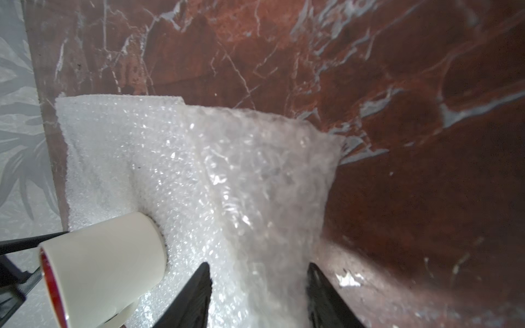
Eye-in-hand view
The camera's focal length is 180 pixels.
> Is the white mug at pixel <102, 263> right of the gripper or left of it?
left
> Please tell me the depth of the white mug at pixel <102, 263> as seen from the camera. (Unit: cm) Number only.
15.6
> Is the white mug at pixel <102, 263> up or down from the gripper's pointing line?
down
